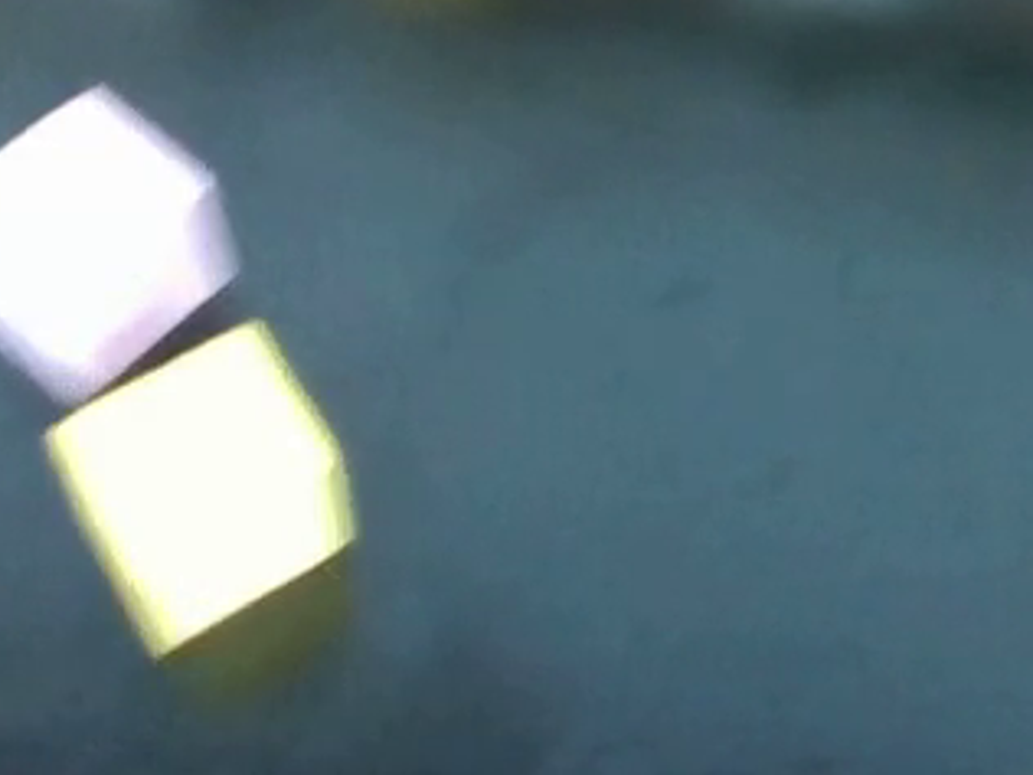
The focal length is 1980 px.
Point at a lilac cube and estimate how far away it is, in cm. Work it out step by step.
Location: (83, 240)
Opposite edges: (4, 151), (163, 338)
Span in pixels = √((163 − 4)² + (338 − 151)²) = 245 px
True span ≈ 4.8 cm
Depth = focal length × true span ÷ span in pixels = 1980 × 4.8 ÷ 245 = 38.8 cm
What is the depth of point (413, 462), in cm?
39.6
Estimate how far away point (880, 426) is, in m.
0.412
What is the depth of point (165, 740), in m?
0.361
